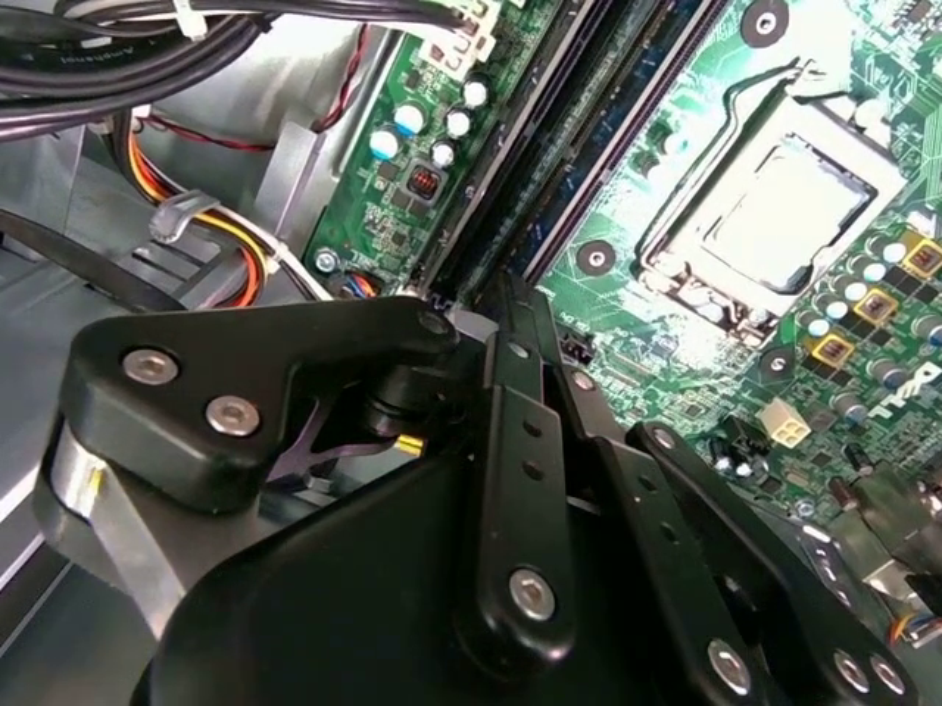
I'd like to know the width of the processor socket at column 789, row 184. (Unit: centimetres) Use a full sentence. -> The true width of the processor socket at column 789, row 184 is 5.2 cm.
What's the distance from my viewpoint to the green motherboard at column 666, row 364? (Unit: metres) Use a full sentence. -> Along the camera's viewing axis, the green motherboard at column 666, row 364 is 0.201 m out.
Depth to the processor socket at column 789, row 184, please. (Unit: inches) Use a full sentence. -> The processor socket at column 789, row 184 lies at roughly 6.5 in from the camera.
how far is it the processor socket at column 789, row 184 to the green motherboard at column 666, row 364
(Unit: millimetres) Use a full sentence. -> A string stretched from the processor socket at column 789, row 184 to the green motherboard at column 666, row 364 would measure 68 mm.
